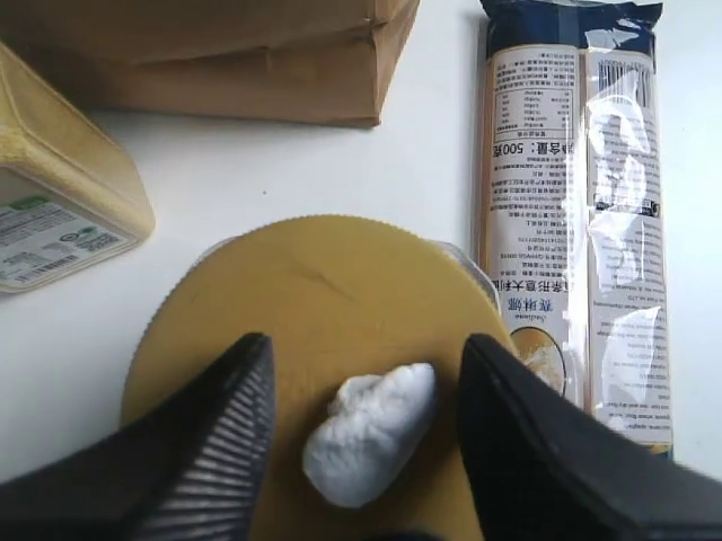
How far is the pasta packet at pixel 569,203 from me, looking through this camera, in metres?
About 0.271 m.
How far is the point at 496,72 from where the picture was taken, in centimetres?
Somewhere near 29.6 cm.
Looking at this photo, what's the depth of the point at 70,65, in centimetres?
24.4 cm from the camera.
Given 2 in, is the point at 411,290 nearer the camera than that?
Nope.
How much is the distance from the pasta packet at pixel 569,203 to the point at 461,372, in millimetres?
My estimate is 179 mm.
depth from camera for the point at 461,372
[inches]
About 4.6 in from the camera.
